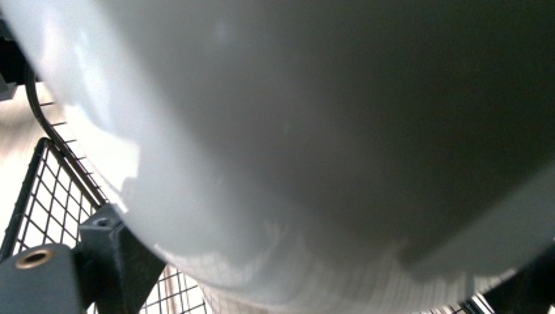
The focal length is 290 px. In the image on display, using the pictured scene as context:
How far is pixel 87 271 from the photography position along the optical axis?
61mm

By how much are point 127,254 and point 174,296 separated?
14.2cm

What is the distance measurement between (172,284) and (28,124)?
28.5 centimetres

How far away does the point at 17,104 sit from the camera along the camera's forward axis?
35.9cm

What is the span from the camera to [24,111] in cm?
34.7

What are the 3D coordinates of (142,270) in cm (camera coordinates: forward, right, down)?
(7.2, -3.4, 2.9)

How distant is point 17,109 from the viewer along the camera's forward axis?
35.1cm

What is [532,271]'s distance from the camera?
6.3 centimetres

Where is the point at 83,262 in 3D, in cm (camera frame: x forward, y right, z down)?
(6.3, -4.3, 2.4)

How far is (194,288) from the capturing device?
0.19 metres

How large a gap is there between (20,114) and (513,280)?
465mm

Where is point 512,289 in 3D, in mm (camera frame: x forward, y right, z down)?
(66, 55, 31)

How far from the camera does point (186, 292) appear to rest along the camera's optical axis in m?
0.19

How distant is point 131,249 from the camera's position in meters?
0.07

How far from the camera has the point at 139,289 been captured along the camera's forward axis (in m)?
0.07
